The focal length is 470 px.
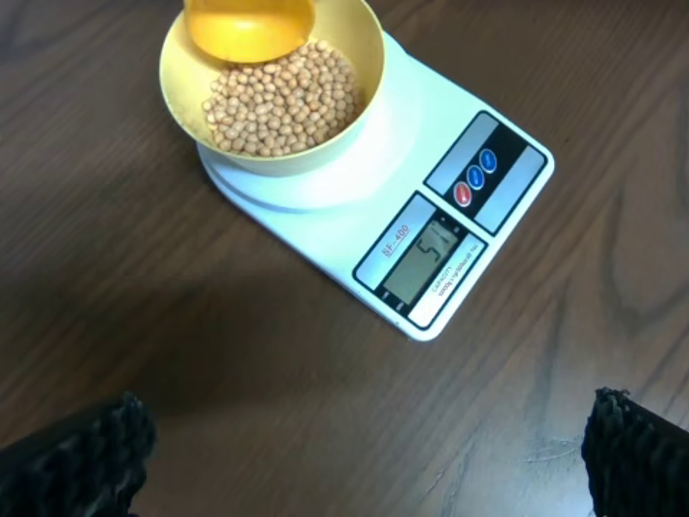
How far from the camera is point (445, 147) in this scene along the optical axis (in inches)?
11.52

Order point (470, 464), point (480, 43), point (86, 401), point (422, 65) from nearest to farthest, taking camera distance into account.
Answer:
1. point (470, 464)
2. point (86, 401)
3. point (422, 65)
4. point (480, 43)

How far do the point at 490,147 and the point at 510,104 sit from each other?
54 mm

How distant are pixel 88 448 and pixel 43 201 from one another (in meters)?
0.292

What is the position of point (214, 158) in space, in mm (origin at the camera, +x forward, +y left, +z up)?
(279, 76, 59)

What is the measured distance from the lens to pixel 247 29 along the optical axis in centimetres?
26.2

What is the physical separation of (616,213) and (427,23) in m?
0.195

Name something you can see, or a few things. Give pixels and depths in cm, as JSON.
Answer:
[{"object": "yellow scoop", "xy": [247, 26], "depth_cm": 26.2}, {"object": "white scale", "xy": [462, 216], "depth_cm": 28.2}, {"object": "pale-yellow bowl", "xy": [273, 86], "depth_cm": 28.2}]

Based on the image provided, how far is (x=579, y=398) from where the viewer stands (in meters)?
0.263

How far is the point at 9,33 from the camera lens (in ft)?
1.194

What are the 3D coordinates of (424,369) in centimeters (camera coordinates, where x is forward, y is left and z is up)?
(27.3, -4.7, -6.6)

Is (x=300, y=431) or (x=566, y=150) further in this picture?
(x=566, y=150)

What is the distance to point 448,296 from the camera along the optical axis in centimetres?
27.0

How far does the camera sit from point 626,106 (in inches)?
12.52

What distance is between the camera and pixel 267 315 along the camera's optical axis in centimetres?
28.7

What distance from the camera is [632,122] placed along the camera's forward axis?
31.4cm

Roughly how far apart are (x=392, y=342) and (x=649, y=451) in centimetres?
20.4

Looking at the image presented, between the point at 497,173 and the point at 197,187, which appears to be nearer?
the point at 497,173
